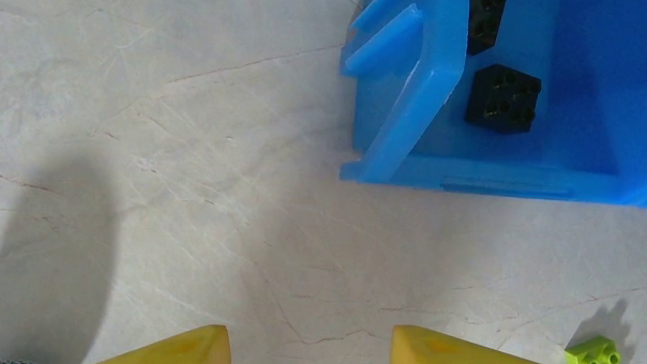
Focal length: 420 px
Q1. If a curtain were drawn across the photo starting from the left edge, would the lime green lego @ [595, 359] be hidden before the centre is?
A1. No.

Q2. Which side edge of the frame is the lime green lego @ [595, 359] farthest from: right or left?
A2. Left.

Q3. Which half of the photo should I crop off to remove the part of the blue bin @ [577, 25], left or right?
A3. Right.

